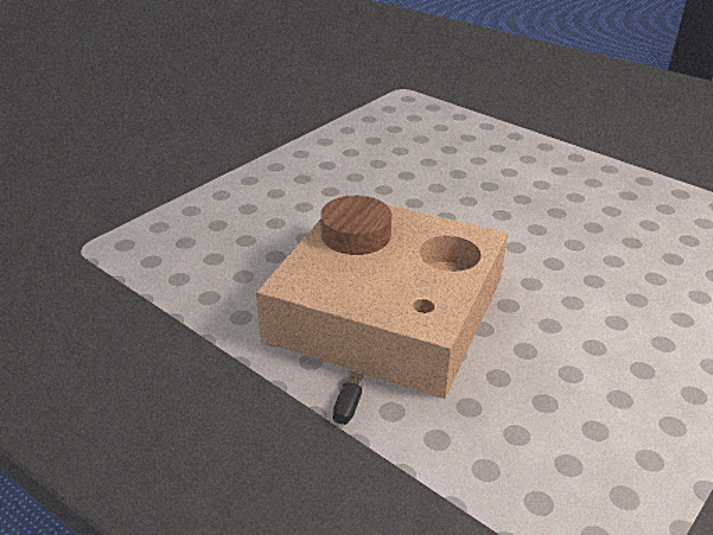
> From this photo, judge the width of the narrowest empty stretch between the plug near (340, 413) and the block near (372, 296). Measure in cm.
0.9
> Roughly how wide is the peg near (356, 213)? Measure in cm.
5.3
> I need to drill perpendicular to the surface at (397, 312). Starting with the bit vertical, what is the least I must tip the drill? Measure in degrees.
0
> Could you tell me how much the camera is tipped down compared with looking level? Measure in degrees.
37
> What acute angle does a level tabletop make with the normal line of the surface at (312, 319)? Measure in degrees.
0
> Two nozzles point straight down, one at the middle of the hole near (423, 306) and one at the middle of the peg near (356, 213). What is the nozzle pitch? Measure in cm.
9.5
